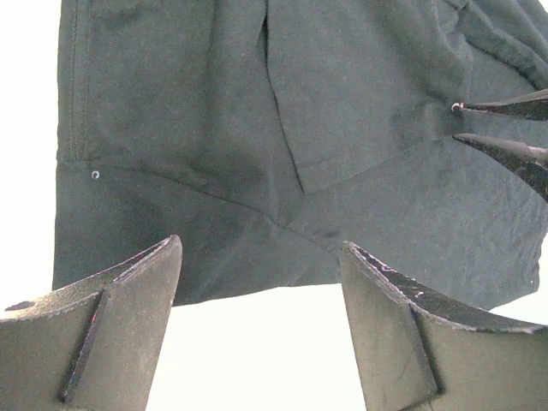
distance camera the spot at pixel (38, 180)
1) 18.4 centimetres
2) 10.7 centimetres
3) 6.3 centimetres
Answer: 1) 18.4 centimetres
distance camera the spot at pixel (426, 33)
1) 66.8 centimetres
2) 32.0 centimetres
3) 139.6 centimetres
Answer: 2) 32.0 centimetres
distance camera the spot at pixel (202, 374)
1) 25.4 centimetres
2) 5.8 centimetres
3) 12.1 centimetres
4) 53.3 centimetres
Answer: 1) 25.4 centimetres
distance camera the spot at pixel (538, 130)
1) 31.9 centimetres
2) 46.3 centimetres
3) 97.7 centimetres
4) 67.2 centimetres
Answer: 2) 46.3 centimetres
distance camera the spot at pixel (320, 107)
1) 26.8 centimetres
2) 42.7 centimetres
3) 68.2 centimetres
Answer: 1) 26.8 centimetres
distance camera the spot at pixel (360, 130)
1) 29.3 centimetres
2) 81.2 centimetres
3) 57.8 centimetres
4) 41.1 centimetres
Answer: 1) 29.3 centimetres
